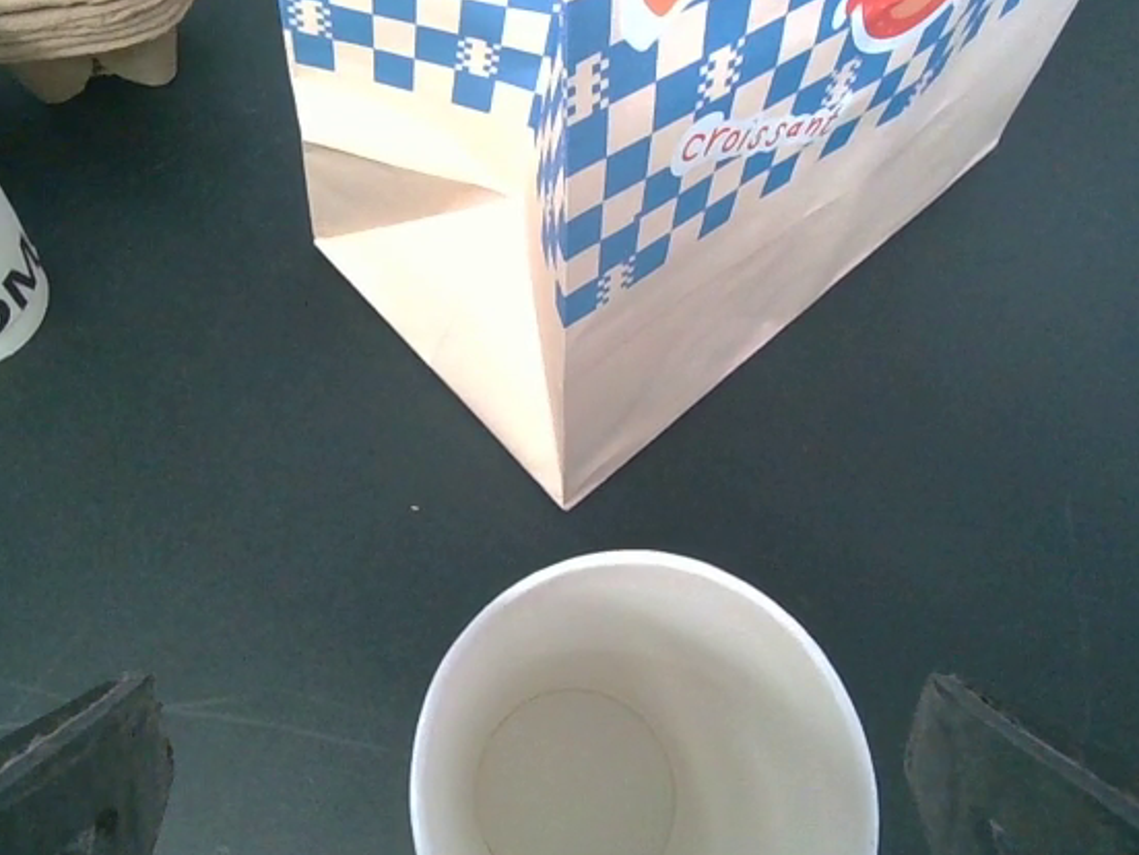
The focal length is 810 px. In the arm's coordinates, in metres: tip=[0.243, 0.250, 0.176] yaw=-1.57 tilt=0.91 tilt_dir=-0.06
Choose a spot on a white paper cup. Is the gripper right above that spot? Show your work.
White paper cup: pixel (640, 750)
Going straight down, the gripper lands at: (491, 794)
Error right in the image ≈ 0.047 m
Error up in the image ≈ 0.013 m
Image right, in the arm's axes = (cos(yaw), sin(yaw)) = (cos(-1.57), sin(-1.57)) = (0.001, -1.000)
Image up, in the arm's axes = (-sin(yaw), cos(yaw)) = (1.000, 0.001)
Move = error right × image right + error up × image up = 0.047 × (0.001, -1.000) + 0.013 × (1.000, 0.001) = (0.013, -0.047) m
Goal = tip + move = (0.243, 0.250) + (0.013, -0.047) = (0.256, 0.203) m
Distance to move = √(0.013² + (-0.047)²) = 0.049 m
Lined up (within 0.02 m)? 0.049 ≥ 0.02, so no
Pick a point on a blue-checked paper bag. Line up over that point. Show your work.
Blue-checked paper bag: pixel (595, 162)
Going straight down, the gripper lands at: (491, 794)
Error right in the image ≈ 0.014 m
Error up in the image ≈ 0.108 m
Image right, in the arm's axes = (cos(yaw), sin(yaw)) = (cos(-1.57), sin(-1.57)) = (0.001, -1.000)
Image up, in the arm's axes = (-sin(yaw), cos(yaw)) = (1.000, 0.001)
Move = error right × image right + error up × image up = 0.014 × (0.001, -1.000) + 0.108 × (1.000, 0.001) = (0.108, -0.014) m
Goal = tip + move = (0.243, 0.250) + (0.108, -0.014) = (0.351, 0.236) m
Distance to move = √(0.108² + (-0.014)²) = 0.109 m
Lined up before the move (within 0.02 m)? 0.109 ≥ 0.02, so no
